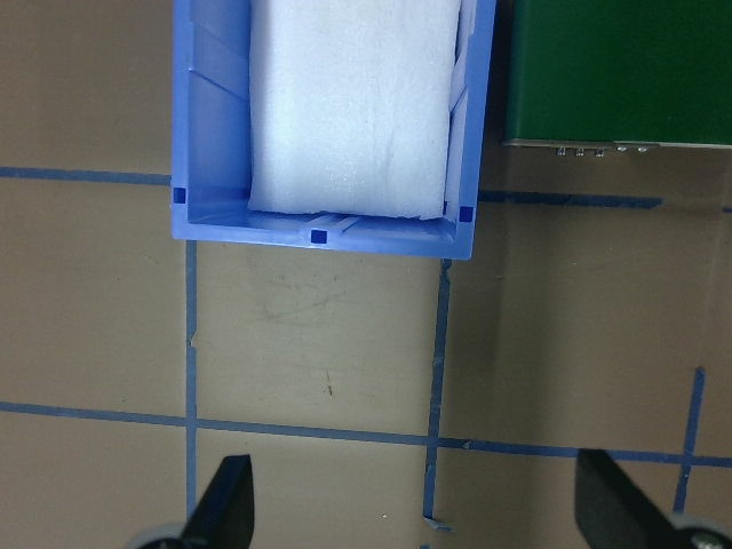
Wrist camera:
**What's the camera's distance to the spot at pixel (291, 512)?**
~537 mm.

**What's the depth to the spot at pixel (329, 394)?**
~514 mm.

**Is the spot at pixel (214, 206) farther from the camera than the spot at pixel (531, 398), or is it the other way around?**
The spot at pixel (531, 398).

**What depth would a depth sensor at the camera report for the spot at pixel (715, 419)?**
~493 mm.

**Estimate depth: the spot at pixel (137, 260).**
~505 mm.

